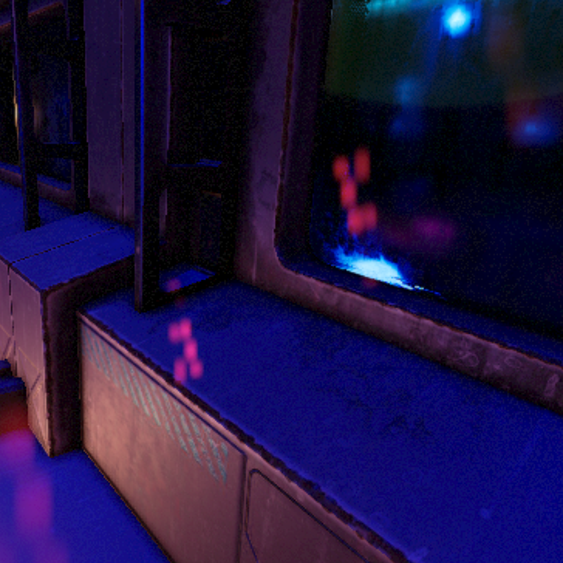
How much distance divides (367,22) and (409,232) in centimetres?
70

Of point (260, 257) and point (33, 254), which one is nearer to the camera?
point (260, 257)

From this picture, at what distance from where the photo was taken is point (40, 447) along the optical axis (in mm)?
2128

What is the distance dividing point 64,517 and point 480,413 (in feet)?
4.88

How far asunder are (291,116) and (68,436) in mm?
1616

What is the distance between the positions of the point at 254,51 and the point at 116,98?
90cm

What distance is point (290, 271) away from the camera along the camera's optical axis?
180 centimetres

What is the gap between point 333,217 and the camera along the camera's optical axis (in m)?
1.85

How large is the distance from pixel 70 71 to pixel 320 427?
2809 mm

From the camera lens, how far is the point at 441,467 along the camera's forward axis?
1088 mm

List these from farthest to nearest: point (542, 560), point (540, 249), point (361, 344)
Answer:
point (361, 344), point (540, 249), point (542, 560)

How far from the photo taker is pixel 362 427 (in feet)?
4.00

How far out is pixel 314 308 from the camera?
1.73 metres

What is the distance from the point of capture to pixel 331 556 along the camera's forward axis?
1042 mm

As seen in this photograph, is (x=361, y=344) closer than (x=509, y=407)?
No

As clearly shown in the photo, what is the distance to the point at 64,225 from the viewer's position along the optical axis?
2592 millimetres

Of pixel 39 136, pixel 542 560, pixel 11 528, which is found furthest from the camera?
pixel 39 136

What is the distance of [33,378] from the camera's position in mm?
2099

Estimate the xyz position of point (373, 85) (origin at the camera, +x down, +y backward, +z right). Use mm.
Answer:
(-644, -1650, 300)

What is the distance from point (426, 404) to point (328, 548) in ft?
1.40

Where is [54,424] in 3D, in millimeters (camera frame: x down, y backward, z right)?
(604, -2041, -959)

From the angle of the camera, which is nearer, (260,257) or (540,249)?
(540,249)

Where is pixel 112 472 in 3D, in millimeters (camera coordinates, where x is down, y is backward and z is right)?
(754, -1920, -671)
